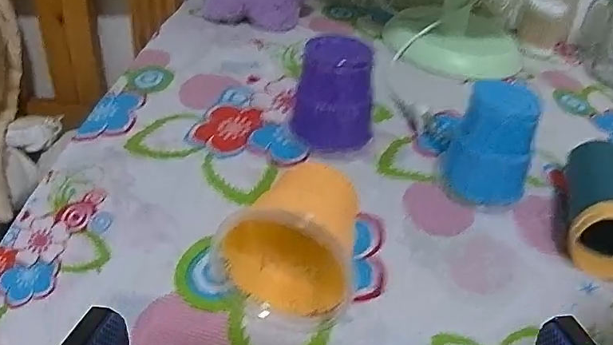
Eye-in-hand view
> Which direction, left or right, should a viewer glance to move from the blue cup at (492, 143) over to the purple cup at (333, 93) in this picture? Answer in JSON.
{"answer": "left"}
> If the aim is to nudge the purple cup at (333, 93) so it ends up further from the blue cup at (492, 143), should the gripper contact the purple cup at (333, 93) on its left or right side from the camera's perspective? Answer in JSON.
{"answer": "right"}
